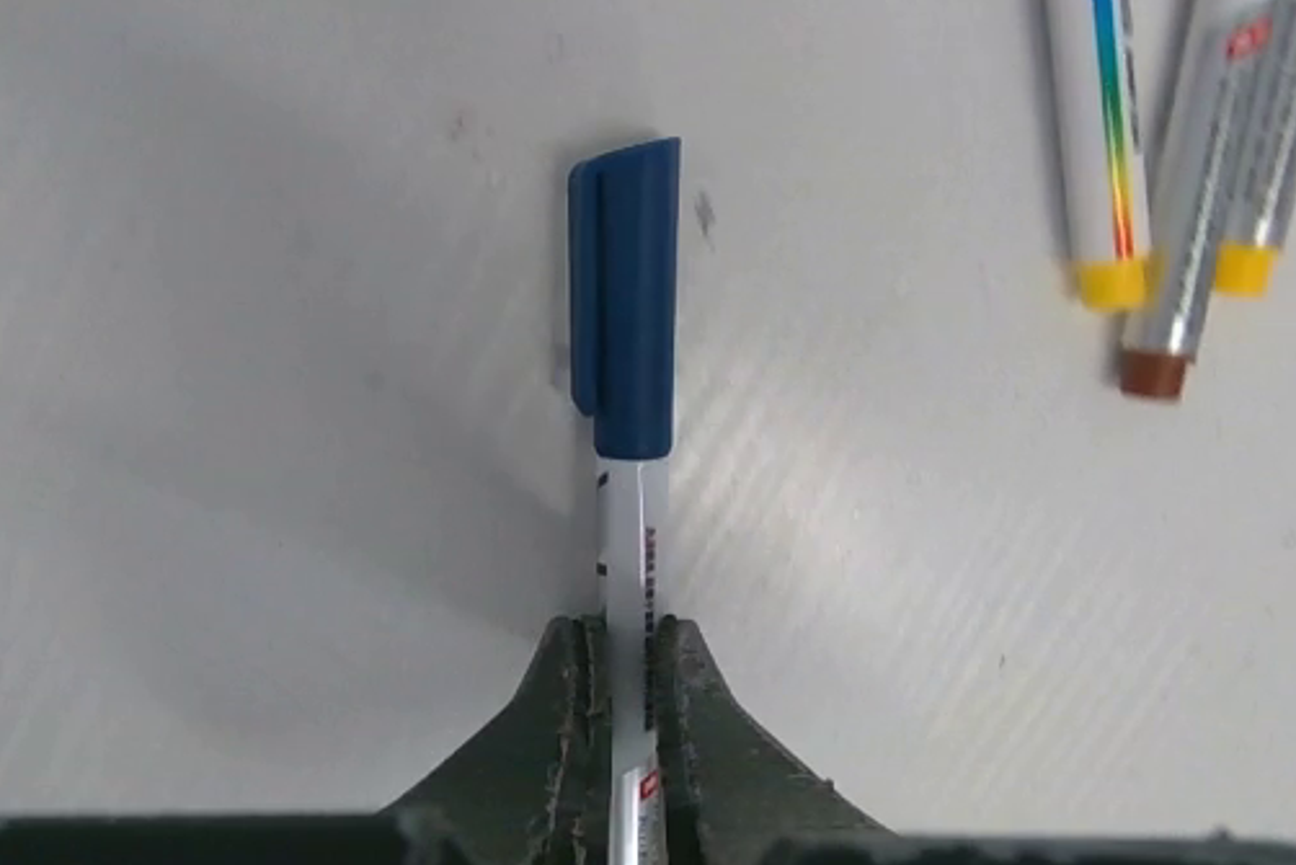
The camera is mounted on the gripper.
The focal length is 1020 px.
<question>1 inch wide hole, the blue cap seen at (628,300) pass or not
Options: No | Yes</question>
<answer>Yes</answer>
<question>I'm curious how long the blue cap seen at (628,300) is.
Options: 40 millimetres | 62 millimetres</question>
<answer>40 millimetres</answer>
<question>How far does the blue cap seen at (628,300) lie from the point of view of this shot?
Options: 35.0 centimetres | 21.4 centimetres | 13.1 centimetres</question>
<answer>13.1 centimetres</answer>
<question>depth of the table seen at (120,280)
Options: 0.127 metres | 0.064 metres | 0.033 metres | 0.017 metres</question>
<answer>0.127 metres</answer>
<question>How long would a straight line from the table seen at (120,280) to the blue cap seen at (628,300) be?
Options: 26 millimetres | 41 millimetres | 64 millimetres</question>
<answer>64 millimetres</answer>
